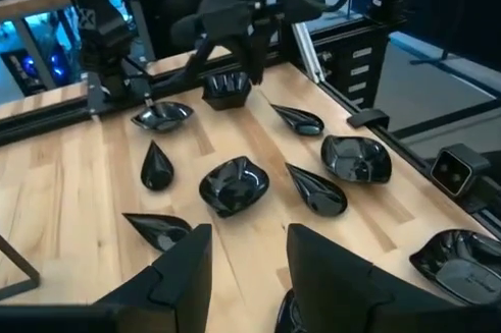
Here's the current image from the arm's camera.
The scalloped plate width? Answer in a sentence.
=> I'd put it at 8.1 centimetres.
